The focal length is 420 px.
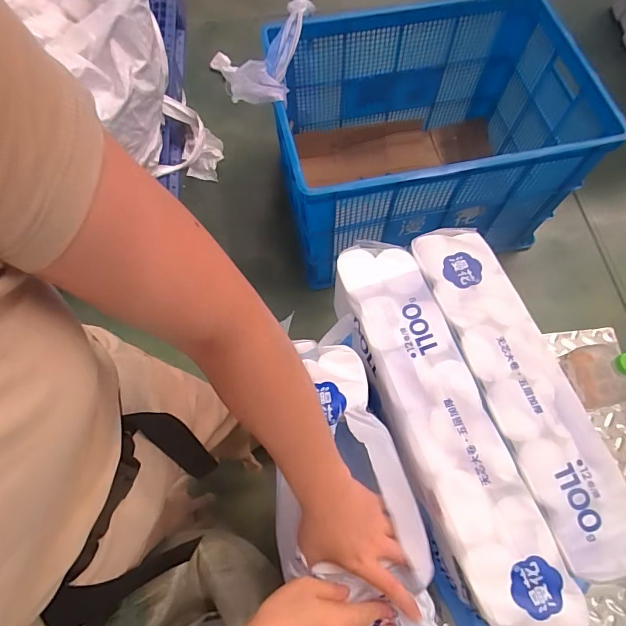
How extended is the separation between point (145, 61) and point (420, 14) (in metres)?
0.783

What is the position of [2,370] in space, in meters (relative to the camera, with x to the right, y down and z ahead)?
(-0.131, 0.024, 0.183)

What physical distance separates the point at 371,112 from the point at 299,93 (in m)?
0.313

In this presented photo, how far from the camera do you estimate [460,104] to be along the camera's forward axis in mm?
1566

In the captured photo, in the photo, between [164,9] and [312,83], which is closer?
[312,83]

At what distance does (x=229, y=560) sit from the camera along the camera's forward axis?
1.936ft

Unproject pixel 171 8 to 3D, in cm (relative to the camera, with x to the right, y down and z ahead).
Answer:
(-54.1, -116.6, 160.6)

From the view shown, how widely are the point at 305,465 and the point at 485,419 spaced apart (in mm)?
246

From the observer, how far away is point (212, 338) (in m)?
0.272

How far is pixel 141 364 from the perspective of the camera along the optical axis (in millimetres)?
436

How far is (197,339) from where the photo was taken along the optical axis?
0.885ft

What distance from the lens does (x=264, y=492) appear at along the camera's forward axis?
104.8 centimetres

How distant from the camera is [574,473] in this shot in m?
0.474

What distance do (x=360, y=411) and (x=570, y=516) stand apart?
0.252 metres

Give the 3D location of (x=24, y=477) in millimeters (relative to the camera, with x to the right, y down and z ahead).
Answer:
(-125, 71, 189)

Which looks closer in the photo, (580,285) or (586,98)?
(586,98)

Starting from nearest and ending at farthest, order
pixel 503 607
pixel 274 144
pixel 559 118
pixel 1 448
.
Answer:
1. pixel 1 448
2. pixel 503 607
3. pixel 559 118
4. pixel 274 144

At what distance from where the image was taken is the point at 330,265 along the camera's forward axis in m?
1.245

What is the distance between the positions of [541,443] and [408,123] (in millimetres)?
1329

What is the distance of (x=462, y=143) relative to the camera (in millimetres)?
1606

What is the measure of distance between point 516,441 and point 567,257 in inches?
42.76

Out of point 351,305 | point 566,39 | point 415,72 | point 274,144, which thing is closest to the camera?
point 351,305
